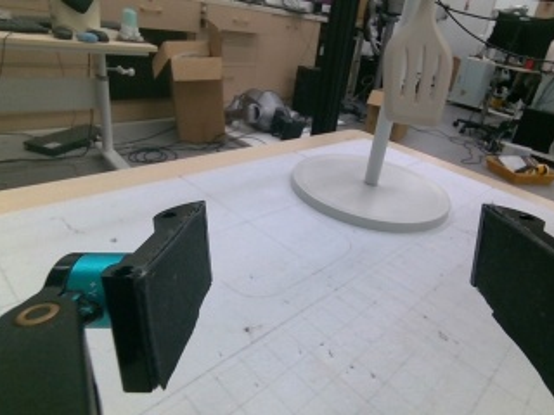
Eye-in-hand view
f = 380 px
Input: Taking 1000 mm as the threshold, is the point at (135,97) beyond it from the camera? (yes/no)
Output: yes
Input: What's the camera depth reading for the point at (208,362)?
Output: 232 mm
Input: Quick check: how far is the point at (395,325) from the point at (437,80)?
Output: 261 mm
Input: Is the point at (437,80) less than 800 mm away from where the picture was taken? (yes/no)
Output: yes
Input: Say whether the point at (71,351) sits closer to the lens than the point at (395,325) does. (yes/no)
Output: yes
Input: What's the z-distance of the point at (160,348) from the camera?
Output: 72 mm
